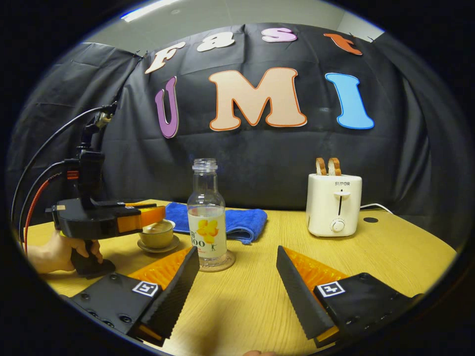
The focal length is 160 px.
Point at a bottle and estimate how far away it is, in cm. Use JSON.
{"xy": [205, 204], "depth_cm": 22.4}
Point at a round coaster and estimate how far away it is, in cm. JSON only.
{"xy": [172, 246], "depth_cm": 27.2}
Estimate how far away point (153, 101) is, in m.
0.671
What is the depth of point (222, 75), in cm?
55.6
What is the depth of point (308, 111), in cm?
49.8
